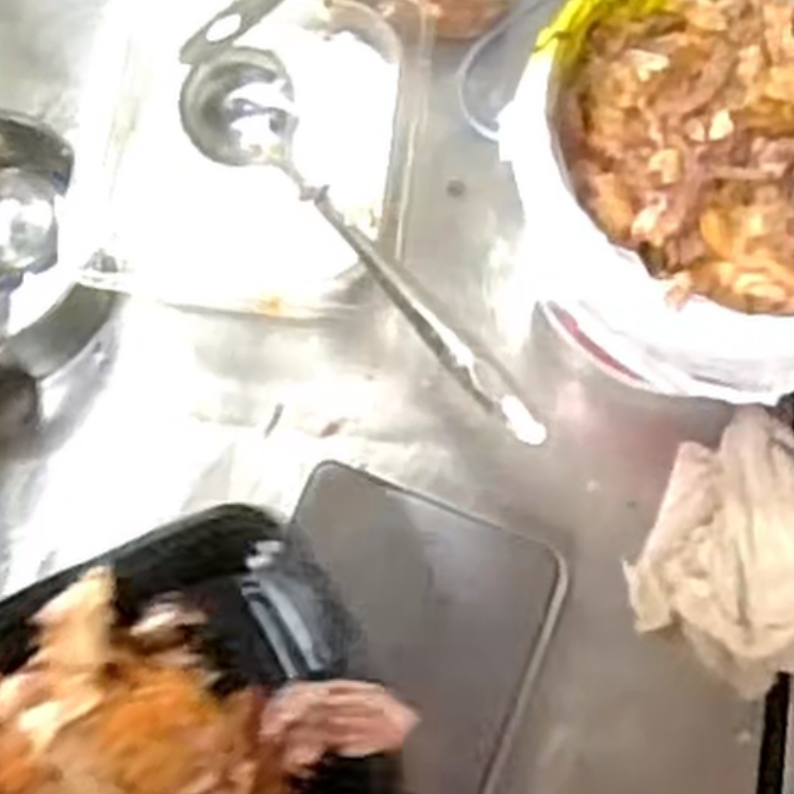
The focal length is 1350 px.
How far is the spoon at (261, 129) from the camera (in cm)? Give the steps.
Opposite edges: (233, 45), (522, 442)
Real size across the view ~ 22.8 cm
Size in the image = sqrt((522 - 233)**2 + (442 - 45)**2) = 491 px
Depth = focal length * real size / size in the image = 1350 * 22.8 / 491 = 62.7 cm
